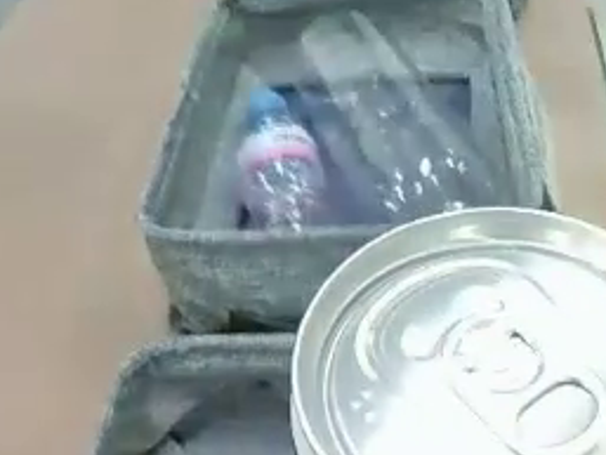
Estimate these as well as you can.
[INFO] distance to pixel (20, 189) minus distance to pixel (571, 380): 55.9 cm
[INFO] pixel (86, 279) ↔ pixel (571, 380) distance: 51.0 cm
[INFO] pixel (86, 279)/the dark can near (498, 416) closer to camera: the dark can near (498, 416)
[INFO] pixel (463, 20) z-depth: 64.4 cm
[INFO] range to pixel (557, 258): 11.5 cm
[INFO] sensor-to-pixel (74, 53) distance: 79.3 cm
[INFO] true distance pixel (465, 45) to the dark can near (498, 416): 58.1 cm
